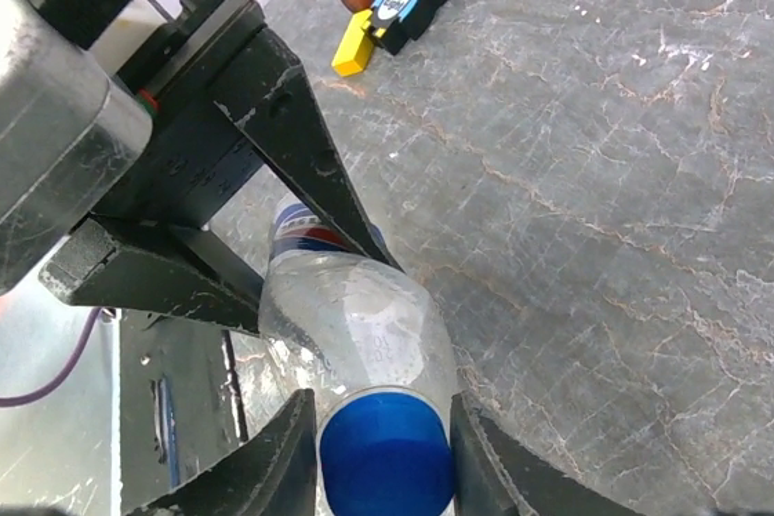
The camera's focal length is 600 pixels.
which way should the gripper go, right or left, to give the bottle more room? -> Right
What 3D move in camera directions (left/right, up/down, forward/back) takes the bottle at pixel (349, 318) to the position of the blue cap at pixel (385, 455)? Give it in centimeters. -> Right: 1.0 cm, then down: 3.0 cm, then back: 3.6 cm
